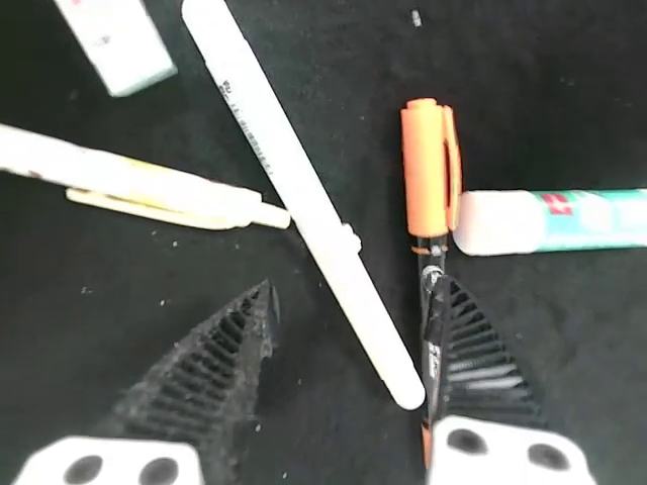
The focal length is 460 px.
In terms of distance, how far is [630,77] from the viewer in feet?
0.551

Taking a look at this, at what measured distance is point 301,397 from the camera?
159 mm

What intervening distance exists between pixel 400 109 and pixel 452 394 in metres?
0.091

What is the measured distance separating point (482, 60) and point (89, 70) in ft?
0.388

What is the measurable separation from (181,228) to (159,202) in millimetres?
16

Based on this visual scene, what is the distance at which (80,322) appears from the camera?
13.5 centimetres

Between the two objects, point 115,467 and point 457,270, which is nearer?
point 115,467

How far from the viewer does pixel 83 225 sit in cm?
12.9

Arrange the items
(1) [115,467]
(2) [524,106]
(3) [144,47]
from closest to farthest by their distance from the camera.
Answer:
(1) [115,467], (3) [144,47], (2) [524,106]

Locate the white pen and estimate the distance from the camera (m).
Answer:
(303,193), 0.134 m

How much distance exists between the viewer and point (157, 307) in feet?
0.458

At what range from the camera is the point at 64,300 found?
0.132 m

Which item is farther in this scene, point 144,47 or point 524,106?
point 524,106

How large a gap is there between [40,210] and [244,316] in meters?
0.064

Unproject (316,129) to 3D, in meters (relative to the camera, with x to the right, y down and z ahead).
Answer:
(-0.001, -0.033, 0.140)

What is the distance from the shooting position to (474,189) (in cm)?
15.9

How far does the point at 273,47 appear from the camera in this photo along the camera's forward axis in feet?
0.434

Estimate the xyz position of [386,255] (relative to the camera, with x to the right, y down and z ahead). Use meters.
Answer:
(0.023, 0.006, 0.156)
